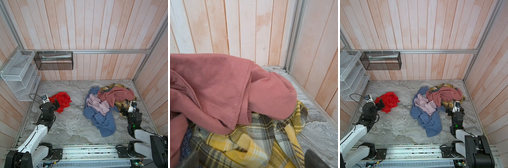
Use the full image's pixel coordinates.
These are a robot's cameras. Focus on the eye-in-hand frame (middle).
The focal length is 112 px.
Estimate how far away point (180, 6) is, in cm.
37.8
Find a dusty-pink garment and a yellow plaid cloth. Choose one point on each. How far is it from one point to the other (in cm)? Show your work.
Dusty-pink garment: at (211, 91), depth ≈ 17.4 cm
Yellow plaid cloth: at (254, 150), depth ≈ 16.1 cm
Gap across the image ≈ 10.4 cm
Depth gap = 17.4 - 16.1 = 1.3 cm
Distance = sqrt(gap across the image^2 + depth gap^2) = sqrt(10.4^2 + 1.3^2) = 10.5 cm
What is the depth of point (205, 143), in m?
0.205
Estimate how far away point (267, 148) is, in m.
0.182
